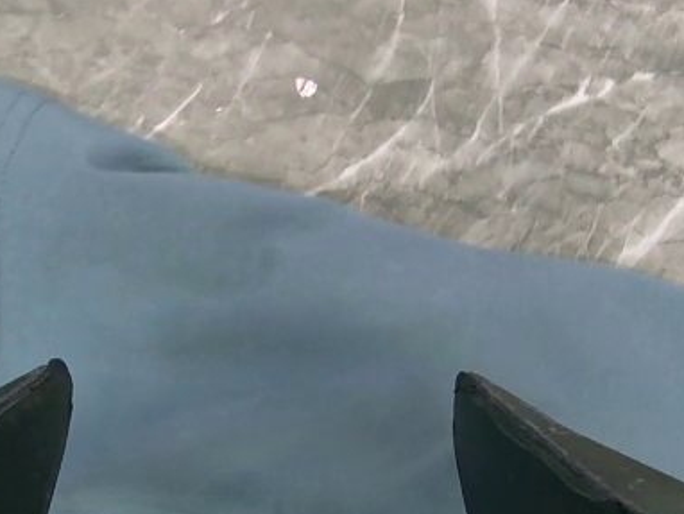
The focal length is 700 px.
Checking: how far is pixel 68,276 from pixel 20,156, in millimetres? A rough figure will do. Don't use digits.
Answer: forty millimetres
For this image, determine the depth of pixel 113,450. Use millimetres. A rough figure will do. Don't use digits.
Answer: two hundred nine millimetres
Quick sanity check: pixel 681,29 more than 100 millimetres out from the camera? Yes or no?
Answer: yes
Please report the distance between the lens and pixel 273,210. Use millimetres. A rough figure will do. Don't use digits.
Answer: two hundred twenty-six millimetres
depth of pixel 83,482
Use millimetres. A rough figure will do. Don't use digits.
Answer: two hundred six millimetres
Give me the range from the camera to pixel 68,276. Use millimetres. A rough figure will do. Don't use digits.
Answer: two hundred eleven millimetres
